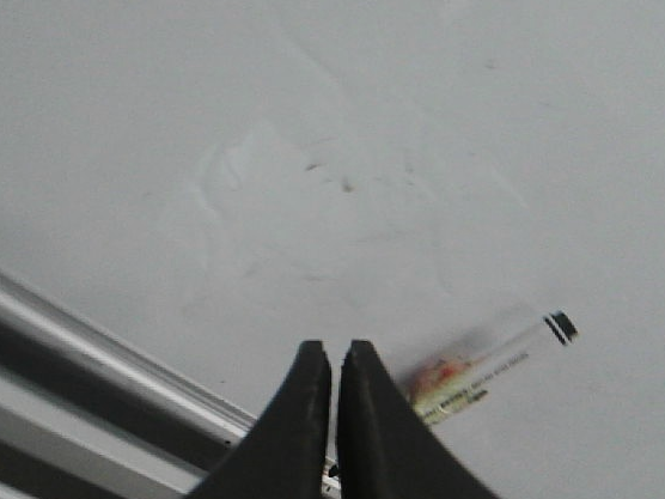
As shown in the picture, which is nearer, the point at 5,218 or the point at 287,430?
the point at 287,430

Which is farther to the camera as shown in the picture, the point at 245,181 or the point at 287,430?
the point at 245,181

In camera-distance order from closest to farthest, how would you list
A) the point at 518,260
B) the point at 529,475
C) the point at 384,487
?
the point at 384,487, the point at 518,260, the point at 529,475

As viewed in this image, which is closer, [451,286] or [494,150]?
[494,150]

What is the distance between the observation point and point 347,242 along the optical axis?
0.265 meters

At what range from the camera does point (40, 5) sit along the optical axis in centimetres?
21.1

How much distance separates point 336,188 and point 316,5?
74 millimetres

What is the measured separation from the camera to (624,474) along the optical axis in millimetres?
354

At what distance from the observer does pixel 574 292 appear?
290mm

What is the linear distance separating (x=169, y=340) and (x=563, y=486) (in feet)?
0.795

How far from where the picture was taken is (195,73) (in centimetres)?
22.6

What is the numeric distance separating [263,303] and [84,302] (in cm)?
7.8

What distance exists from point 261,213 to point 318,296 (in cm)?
4.9

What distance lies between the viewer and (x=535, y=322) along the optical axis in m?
0.296

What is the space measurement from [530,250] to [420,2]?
0.408 ft

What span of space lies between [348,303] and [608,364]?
145mm

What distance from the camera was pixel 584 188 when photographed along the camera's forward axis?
26.5 cm

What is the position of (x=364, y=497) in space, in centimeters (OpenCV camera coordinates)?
(0.4, 3.1, 7.6)

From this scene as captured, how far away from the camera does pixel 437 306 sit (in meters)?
0.286

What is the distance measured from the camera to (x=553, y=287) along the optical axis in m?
0.288

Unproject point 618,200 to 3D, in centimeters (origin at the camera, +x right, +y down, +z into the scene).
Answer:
(13.1, -2.3, 26.9)

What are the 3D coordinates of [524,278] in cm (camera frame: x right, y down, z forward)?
(9.2, 1.4, 28.3)

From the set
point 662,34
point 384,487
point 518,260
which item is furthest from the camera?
point 518,260
